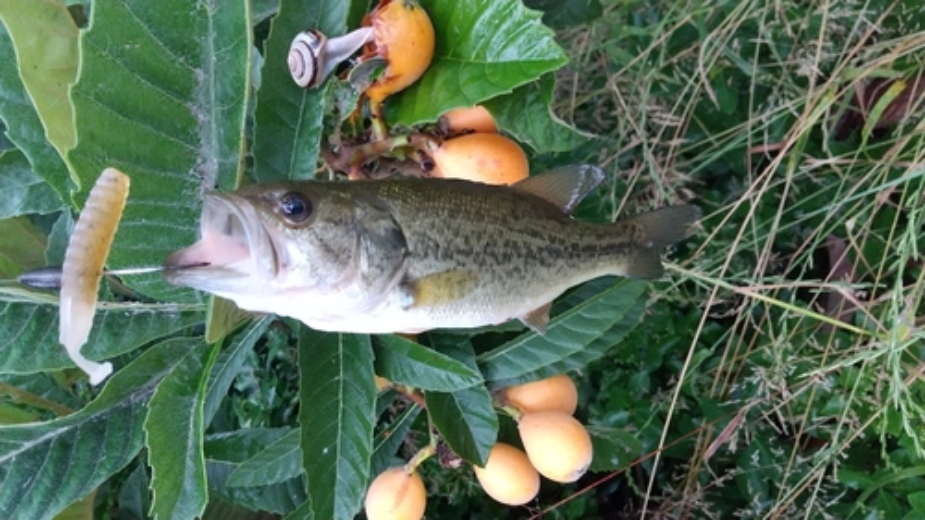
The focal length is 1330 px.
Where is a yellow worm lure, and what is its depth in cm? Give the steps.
Position in the image: (89, 267)
Endpoints: (74, 361), (106, 169)
Size in the image = √((106 - 74)² + (361 - 169)²) = 195 px
Actual size ≈ 6.6 cm
Depth = focal length × actual size / size in the image = 1330 × 6.6 / 195 = 45.0 cm
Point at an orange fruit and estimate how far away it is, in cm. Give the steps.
Position in the image: (481, 160)
Endpoints: (431, 156), (528, 163)
Size in the image = √((528 - 431)² + (163 - 156)²) = 97 px
Actual size ≈ 4.2 cm
Depth = focal length × actual size / size in the image = 1330 × 4.2 / 97 = 57.6 cm
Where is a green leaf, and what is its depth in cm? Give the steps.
Position in the image: (563, 334)
Endpoints: (485, 376), (644, 289)
Size in the image = √((644 - 485)² + (376 - 289)²) = 181 px
Actual size ≈ 8.8 cm
Depth = focal length × actual size / size in the image = 1330 × 8.8 / 181 = 64.7 cm
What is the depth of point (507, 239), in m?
0.56
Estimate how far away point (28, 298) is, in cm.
60.9
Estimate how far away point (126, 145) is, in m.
0.54
